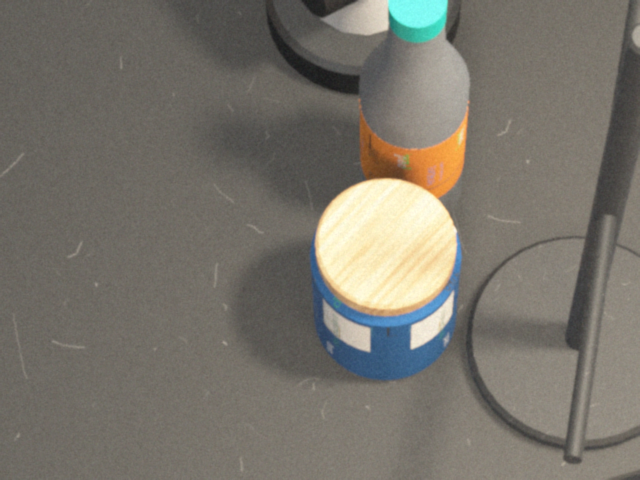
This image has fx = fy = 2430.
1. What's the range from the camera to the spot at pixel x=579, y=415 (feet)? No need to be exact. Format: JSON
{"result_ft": 4}
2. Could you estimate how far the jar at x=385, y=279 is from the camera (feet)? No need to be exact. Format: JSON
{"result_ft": 4}
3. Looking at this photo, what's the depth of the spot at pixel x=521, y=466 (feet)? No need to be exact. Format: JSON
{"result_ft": 5}
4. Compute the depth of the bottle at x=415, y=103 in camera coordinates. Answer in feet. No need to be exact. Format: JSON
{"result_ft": 4}
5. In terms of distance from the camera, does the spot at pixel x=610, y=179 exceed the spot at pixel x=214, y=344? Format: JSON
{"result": false}
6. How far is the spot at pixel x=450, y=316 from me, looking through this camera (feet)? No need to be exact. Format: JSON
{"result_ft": 4}
